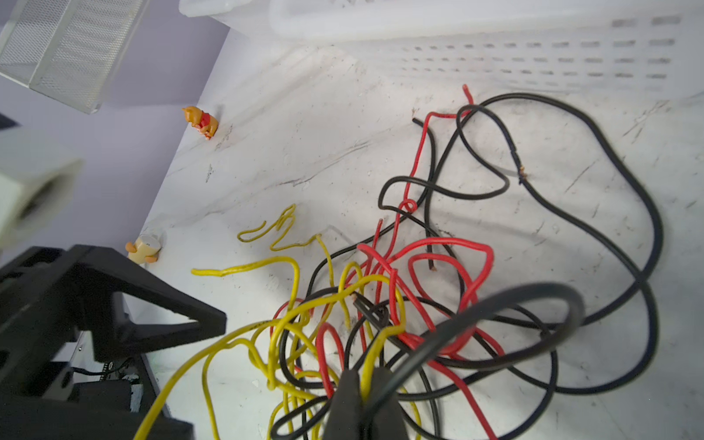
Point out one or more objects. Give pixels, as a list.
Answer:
- black cable (514, 297)
- yellow cable (369, 369)

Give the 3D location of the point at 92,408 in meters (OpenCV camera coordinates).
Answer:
(-0.099, 0.067, 0.117)

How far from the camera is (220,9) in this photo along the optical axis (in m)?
0.282

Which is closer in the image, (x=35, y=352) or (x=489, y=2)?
(x=489, y=2)

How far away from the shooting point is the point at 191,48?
0.572 metres

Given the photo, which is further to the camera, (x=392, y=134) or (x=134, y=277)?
(x=392, y=134)

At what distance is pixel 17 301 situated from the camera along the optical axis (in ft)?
0.434

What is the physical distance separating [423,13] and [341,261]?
17.0 centimetres

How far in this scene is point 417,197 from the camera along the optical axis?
213 millimetres

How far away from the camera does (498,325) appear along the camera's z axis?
0.160 m

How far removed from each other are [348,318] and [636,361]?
0.157m

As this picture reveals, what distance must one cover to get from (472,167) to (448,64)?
0.062 metres

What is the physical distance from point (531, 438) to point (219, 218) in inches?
14.44

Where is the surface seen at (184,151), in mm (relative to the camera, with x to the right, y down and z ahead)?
(-296, -113, 531)

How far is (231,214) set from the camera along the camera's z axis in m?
0.367

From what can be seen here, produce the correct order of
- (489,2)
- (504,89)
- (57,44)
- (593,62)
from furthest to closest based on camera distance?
(57,44) → (504,89) → (593,62) → (489,2)

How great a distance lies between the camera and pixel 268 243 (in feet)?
1.005

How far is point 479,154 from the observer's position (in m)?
0.193
